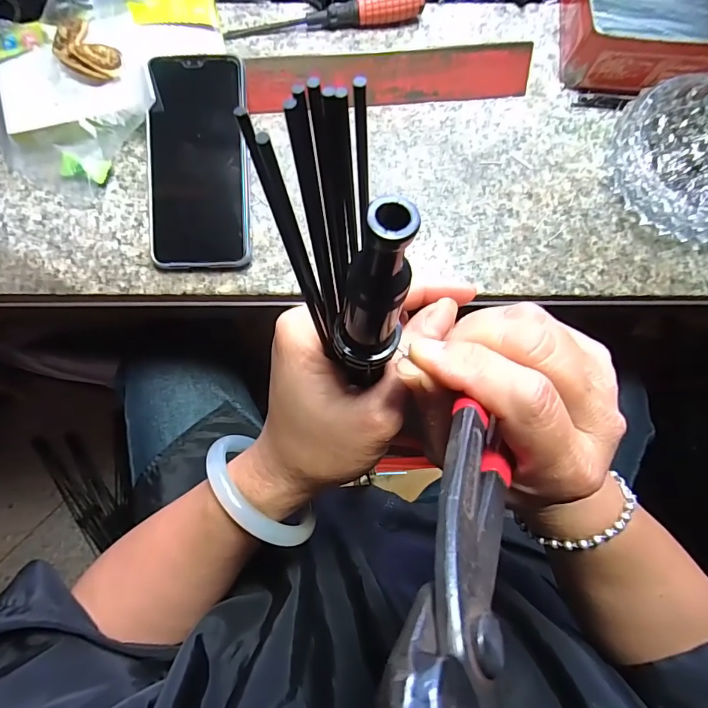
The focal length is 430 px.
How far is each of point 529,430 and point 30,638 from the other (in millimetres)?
284

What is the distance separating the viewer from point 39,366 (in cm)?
68.2

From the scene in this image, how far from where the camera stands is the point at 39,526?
1047 millimetres

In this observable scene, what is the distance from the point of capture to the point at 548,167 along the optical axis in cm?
36.0

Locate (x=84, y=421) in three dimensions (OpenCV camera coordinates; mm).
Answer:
(-671, 172, 1057)

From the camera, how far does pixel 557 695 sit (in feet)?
0.71

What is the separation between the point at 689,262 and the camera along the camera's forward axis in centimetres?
34.8

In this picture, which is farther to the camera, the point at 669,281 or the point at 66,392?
the point at 66,392

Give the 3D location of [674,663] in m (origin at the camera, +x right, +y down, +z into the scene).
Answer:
(0.171, 0.166, 0.231)

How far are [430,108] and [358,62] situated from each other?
0.07 meters

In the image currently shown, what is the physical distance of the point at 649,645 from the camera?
0.766 feet

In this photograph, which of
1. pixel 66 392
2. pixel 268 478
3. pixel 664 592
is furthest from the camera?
pixel 66 392

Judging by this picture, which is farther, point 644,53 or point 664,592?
point 644,53

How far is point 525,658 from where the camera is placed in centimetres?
23.8

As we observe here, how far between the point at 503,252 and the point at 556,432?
0.24m

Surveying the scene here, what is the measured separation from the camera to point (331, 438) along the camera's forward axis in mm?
173

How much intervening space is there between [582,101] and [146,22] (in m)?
0.36

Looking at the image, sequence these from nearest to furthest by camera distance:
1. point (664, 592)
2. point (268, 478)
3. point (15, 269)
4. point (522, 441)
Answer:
point (522, 441) → point (268, 478) → point (664, 592) → point (15, 269)

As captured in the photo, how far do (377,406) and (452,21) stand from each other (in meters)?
0.38

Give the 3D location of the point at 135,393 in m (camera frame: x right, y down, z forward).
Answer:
(-0.227, 0.042, 0.442)

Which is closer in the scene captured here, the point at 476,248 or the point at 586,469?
the point at 586,469

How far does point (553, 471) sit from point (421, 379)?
5.2 centimetres

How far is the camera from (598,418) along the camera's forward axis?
0.15 meters
